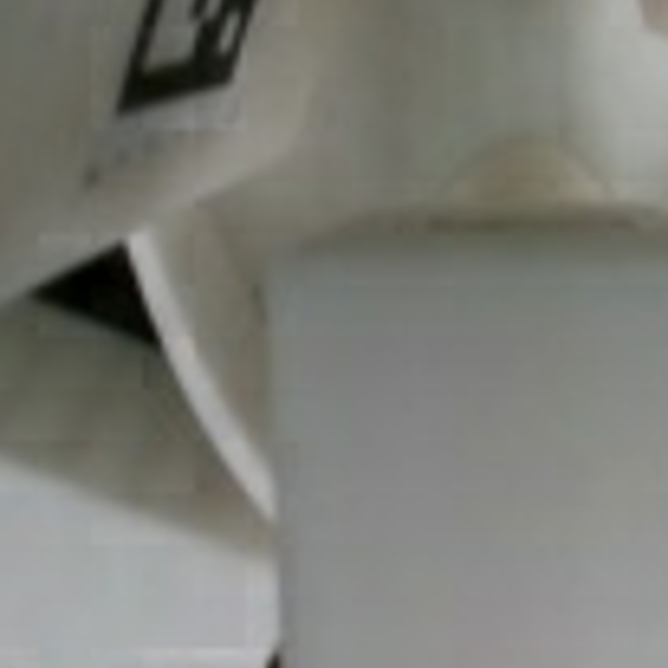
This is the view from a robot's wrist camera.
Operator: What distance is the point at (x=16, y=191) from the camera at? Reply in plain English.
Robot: Close to 83 mm.
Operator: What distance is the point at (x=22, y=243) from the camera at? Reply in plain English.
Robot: Close to 87 mm.
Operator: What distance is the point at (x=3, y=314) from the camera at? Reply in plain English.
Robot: Close to 168 mm.
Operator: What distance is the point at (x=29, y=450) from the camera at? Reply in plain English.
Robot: Close to 148 mm.
